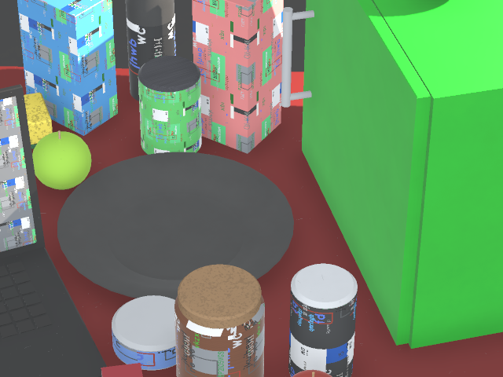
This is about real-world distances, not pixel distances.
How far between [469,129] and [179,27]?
84.60 inches

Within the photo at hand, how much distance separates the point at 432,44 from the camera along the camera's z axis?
61.84 inches

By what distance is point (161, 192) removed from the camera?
1.894 metres

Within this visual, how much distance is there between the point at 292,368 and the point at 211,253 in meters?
0.217

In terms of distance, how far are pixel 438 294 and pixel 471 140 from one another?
19.5 centimetres

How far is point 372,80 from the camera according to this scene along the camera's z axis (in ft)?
5.340

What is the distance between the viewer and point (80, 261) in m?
1.772

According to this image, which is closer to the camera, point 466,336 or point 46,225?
point 466,336

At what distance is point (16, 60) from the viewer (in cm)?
352.0

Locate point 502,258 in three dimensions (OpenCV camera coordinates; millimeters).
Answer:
(257, 72, 1648)

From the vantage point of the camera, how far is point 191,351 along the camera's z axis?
1.566 meters

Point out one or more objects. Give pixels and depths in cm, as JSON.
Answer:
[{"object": "can", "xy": [170, 105], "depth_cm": 189.3}]

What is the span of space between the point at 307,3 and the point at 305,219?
0.814 ft

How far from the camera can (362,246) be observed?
1.762m

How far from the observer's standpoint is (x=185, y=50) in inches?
139.88

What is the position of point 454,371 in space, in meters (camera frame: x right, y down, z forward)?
(0.210, 0.190, 1.667)

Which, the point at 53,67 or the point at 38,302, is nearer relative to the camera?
the point at 38,302
